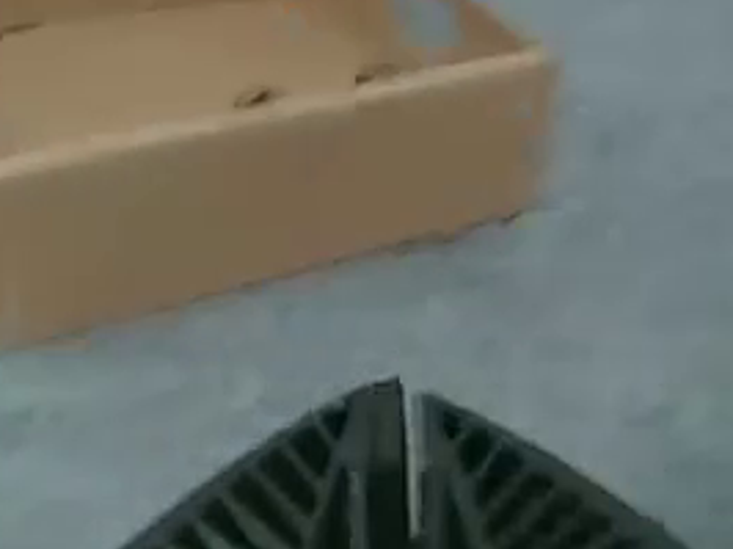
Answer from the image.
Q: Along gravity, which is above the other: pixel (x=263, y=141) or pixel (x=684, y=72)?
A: Pixel (x=263, y=141).
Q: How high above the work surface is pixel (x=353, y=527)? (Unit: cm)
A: 17.8 cm.
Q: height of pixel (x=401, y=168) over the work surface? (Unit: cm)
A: 3.6 cm.
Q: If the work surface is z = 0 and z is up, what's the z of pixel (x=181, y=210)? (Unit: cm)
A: 3.7 cm.
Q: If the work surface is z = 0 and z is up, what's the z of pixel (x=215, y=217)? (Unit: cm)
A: 3.2 cm.
